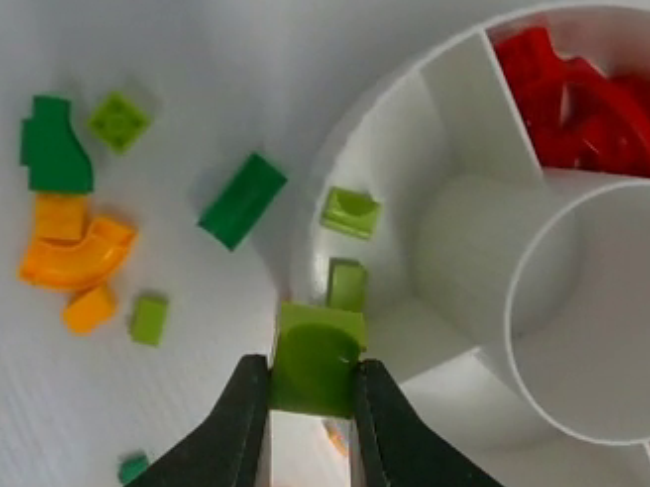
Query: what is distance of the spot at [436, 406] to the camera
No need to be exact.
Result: 30 centimetres
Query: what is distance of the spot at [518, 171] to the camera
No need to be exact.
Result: 20 centimetres
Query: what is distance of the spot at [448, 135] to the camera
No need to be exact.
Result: 26 centimetres
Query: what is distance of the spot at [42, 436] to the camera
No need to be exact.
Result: 28 centimetres
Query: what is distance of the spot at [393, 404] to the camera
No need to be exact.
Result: 11 centimetres
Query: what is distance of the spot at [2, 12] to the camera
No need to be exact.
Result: 26 centimetres
